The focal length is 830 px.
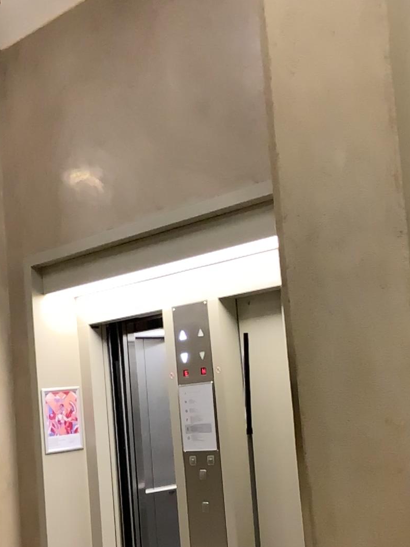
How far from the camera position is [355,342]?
2.91m

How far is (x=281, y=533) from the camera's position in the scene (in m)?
4.70

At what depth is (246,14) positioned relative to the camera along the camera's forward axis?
14.9 feet

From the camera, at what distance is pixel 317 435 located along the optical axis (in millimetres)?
2977

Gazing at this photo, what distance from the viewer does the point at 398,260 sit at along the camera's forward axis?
2840mm

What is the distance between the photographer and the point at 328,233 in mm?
3023

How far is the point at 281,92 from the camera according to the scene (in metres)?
3.20

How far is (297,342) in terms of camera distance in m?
3.09

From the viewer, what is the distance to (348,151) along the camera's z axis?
2.99 metres
